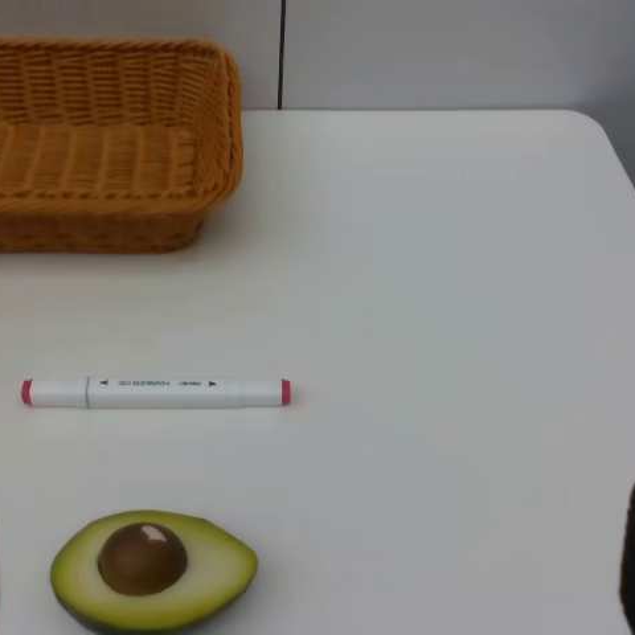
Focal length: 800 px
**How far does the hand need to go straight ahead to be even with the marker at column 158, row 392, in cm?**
About 30.6 cm, forward only.

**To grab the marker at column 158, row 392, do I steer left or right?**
Looks like left.

